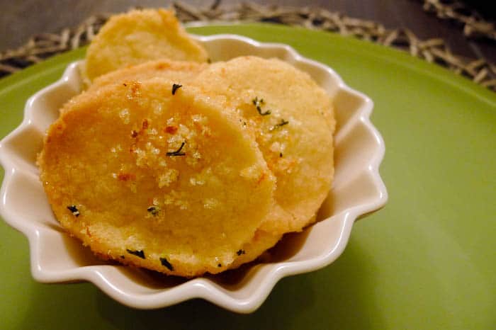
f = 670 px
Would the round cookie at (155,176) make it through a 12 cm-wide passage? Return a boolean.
True
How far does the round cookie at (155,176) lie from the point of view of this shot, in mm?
179 mm
